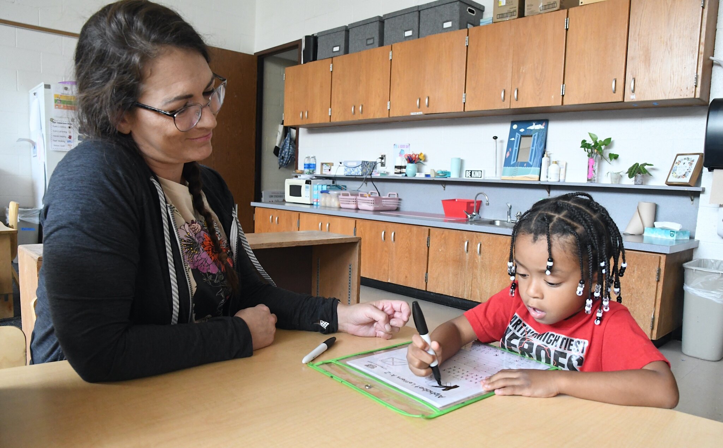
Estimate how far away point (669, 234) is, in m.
3.211
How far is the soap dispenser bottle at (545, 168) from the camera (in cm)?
385.0
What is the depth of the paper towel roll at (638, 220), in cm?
337.9
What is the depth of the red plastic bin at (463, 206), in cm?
436.7
